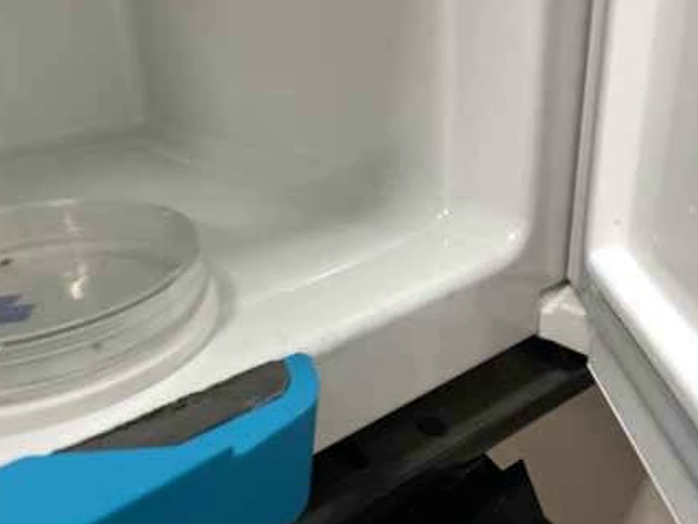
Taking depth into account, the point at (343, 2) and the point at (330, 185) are 69 mm apart.
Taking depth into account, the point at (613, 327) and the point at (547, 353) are 46 mm apart.
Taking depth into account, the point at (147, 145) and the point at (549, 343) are 224 mm apart.
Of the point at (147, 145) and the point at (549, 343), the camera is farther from the point at (147, 145).
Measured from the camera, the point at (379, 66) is 260 mm away.
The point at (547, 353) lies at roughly 254 mm from the camera.
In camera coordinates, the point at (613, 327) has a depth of 210 mm.
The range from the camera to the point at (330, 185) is 297 mm.
